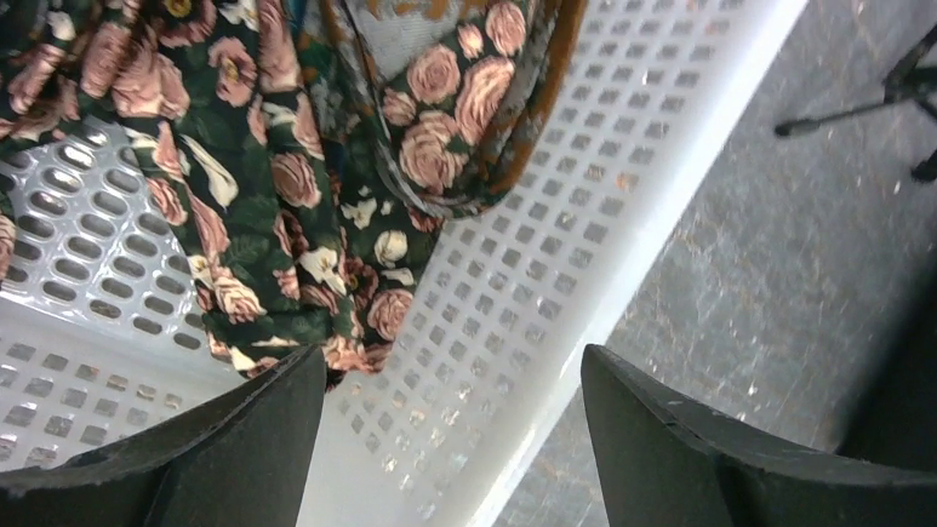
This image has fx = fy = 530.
The left-right offset of the white basket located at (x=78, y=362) with respect to the end effector is 14.2 centimeters left.
The depth at the white basket is 19.6 centimeters.
